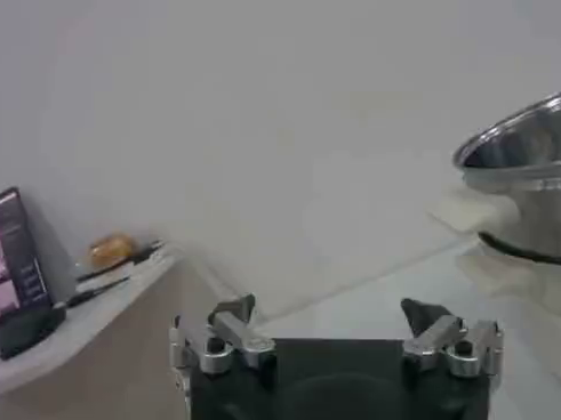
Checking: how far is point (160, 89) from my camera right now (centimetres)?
about 70.0 centimeters
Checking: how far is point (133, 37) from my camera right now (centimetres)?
about 68.5 centimeters
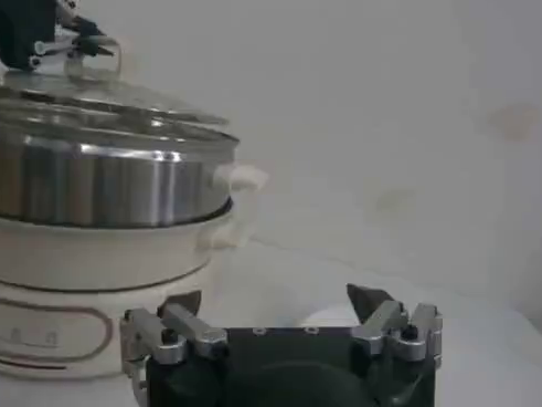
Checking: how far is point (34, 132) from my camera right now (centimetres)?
about 24.5 centimeters
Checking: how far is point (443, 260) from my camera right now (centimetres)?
about 68.8 centimeters
